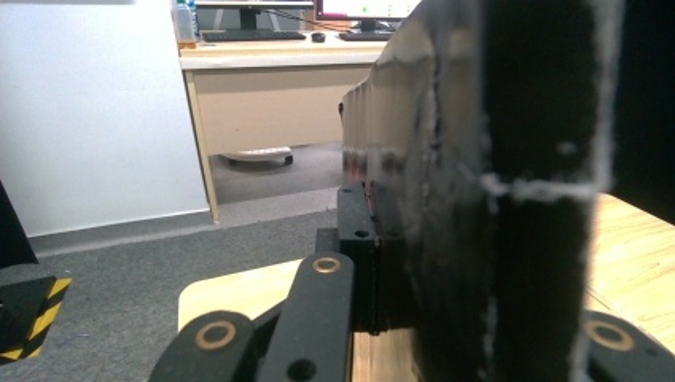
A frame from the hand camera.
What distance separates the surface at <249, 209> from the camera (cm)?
around 163.8 cm
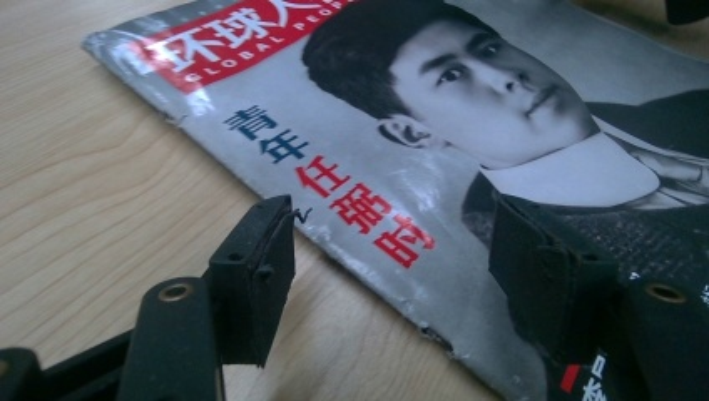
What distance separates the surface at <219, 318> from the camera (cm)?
around 6.6 cm
